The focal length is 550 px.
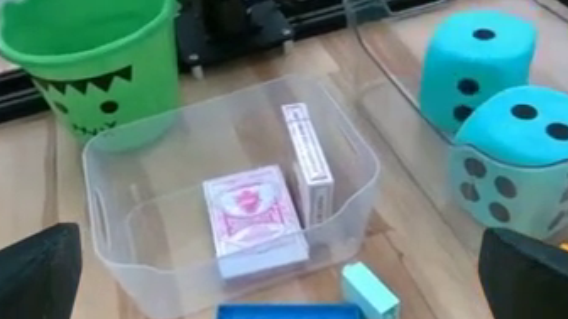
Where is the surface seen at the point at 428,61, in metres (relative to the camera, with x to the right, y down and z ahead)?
(0.122, -0.084, 0.484)

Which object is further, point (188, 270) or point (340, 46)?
point (340, 46)

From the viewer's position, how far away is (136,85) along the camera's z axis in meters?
0.467

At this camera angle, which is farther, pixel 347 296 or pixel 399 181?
pixel 399 181

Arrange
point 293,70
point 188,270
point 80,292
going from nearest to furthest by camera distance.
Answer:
1. point 188,270
2. point 80,292
3. point 293,70

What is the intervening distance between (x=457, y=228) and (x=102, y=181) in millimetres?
279

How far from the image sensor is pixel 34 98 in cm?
58.8

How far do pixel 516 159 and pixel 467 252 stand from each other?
82 millimetres

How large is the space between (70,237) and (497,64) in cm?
41.7

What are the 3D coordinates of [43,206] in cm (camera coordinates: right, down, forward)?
(-22.3, 4.4, 48.7)

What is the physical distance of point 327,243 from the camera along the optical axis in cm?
40.3

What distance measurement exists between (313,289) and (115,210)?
172mm

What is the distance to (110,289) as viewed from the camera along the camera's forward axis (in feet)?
1.371

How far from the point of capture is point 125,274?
0.347 m

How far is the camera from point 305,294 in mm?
404

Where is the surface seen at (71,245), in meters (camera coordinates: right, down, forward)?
(-0.040, 0.016, 0.099)

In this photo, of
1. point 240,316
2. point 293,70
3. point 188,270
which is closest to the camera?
point 188,270

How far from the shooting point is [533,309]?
0.095 metres

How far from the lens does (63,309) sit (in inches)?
3.75

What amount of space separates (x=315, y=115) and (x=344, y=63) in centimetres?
17.2

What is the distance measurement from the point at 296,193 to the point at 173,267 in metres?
0.115

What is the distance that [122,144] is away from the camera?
455 millimetres

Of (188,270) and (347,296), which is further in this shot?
(347,296)
